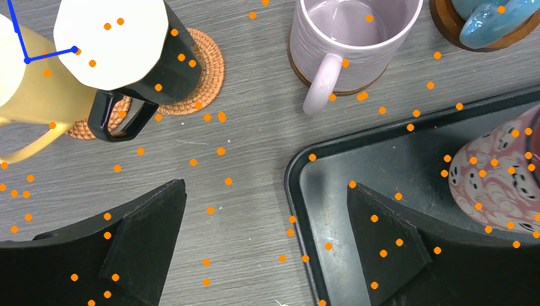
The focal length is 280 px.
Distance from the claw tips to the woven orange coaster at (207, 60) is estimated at 20.1 cm.
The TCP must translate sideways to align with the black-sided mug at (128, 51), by 9.5 cm left.
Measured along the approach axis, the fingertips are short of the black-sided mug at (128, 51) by 9.3 cm.
